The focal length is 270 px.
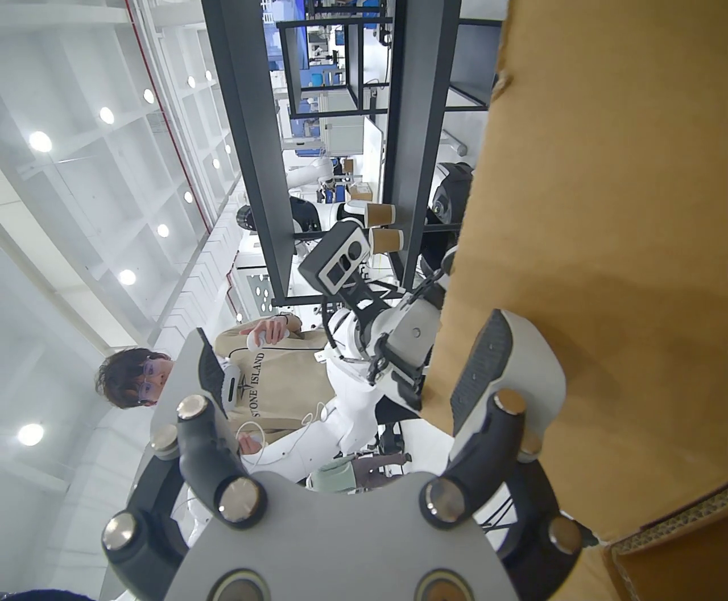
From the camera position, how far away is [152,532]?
60 millimetres

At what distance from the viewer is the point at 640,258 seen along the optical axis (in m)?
0.077

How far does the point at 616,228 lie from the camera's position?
78mm

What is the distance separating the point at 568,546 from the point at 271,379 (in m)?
0.821

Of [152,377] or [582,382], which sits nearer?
[582,382]

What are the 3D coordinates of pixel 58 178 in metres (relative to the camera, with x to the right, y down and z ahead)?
(-3.017, -1.285, 2.543)

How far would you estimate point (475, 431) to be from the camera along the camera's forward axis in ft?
0.235

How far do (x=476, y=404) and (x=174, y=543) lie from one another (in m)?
0.085

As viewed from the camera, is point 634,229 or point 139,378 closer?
point 634,229

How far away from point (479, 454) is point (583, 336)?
6.9 cm

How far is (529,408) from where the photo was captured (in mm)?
76

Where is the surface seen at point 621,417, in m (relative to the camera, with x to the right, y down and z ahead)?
(0.104, 0.044, 0.102)

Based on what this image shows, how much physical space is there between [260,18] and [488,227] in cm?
75.6

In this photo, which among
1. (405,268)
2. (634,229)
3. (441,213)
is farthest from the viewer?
(441,213)

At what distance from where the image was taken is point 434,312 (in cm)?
24.7

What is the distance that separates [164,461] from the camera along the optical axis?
2.85 inches

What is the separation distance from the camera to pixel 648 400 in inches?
3.65

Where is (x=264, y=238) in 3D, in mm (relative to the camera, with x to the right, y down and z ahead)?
(-192, -133, 565)

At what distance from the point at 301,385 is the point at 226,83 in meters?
0.693

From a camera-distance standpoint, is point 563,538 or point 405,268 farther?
point 405,268

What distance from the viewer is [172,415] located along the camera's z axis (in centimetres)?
8.1

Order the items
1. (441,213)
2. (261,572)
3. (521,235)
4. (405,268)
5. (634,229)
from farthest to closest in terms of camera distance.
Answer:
(441,213) → (405,268) → (521,235) → (634,229) → (261,572)

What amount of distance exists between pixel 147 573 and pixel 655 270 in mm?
152
